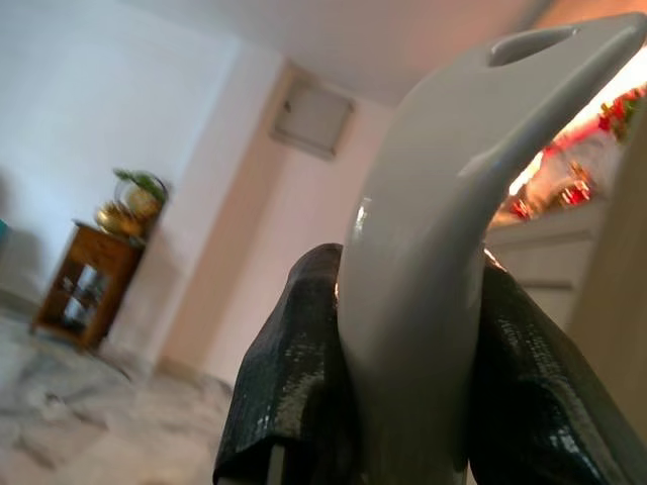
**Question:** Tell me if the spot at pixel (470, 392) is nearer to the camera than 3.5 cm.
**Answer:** no

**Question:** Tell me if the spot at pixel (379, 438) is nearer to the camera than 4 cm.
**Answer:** no

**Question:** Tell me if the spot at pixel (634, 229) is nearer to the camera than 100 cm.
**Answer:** yes

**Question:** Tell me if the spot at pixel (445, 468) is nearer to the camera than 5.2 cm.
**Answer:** no

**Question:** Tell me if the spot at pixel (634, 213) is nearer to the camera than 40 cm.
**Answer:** no

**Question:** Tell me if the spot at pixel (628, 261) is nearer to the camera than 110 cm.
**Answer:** yes

